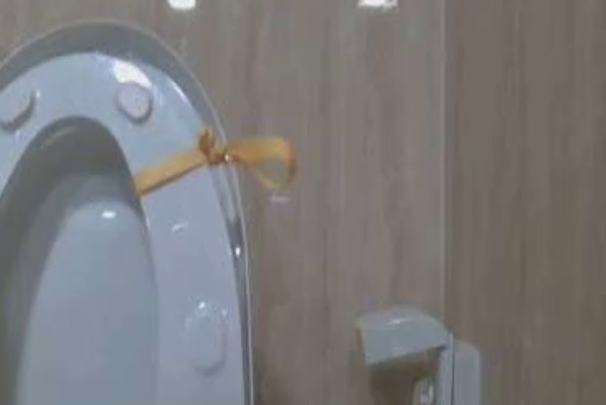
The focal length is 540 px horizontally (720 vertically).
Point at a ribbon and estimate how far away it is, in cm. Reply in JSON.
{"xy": [250, 152], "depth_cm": 54.6}
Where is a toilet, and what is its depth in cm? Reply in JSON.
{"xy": [63, 308], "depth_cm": 59.5}
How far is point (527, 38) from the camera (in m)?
0.565
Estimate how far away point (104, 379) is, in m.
0.583
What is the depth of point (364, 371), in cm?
85.1
